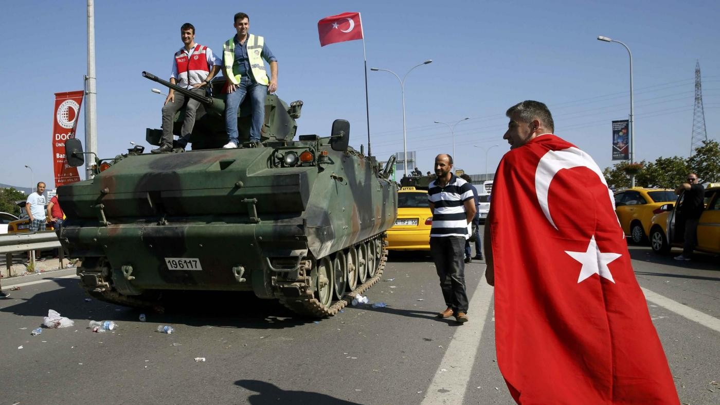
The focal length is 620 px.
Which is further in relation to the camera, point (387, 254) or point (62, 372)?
point (387, 254)

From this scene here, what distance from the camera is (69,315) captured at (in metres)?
7.33

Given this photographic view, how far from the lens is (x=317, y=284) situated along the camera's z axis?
6.54m

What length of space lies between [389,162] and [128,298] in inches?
234

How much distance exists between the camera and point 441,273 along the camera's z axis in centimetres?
679

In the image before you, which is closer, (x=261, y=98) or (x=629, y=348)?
(x=629, y=348)

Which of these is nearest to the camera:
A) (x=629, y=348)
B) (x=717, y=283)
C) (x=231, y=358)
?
(x=629, y=348)

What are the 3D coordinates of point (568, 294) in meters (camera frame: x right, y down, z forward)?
(0.86, 0.38, 2.57)

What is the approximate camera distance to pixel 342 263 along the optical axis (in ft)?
25.8

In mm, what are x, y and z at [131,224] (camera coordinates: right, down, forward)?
(-2339, 222, 6398)

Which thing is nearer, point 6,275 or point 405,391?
point 405,391

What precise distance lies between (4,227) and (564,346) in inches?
819

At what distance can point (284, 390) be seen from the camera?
434cm

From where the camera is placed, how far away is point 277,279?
5.92 meters

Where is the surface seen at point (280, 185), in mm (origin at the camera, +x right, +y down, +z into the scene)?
(-733, -157, 5754)

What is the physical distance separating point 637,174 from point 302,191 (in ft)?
105

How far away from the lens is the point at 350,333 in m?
6.20

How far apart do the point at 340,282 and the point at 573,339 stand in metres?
5.45

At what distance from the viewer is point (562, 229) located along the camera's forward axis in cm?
260

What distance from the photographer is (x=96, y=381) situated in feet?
15.2

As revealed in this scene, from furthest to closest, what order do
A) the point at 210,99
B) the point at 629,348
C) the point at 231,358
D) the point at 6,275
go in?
the point at 6,275 > the point at 210,99 > the point at 231,358 > the point at 629,348

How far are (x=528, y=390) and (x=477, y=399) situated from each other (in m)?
1.73

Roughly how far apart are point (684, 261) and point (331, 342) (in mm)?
9355
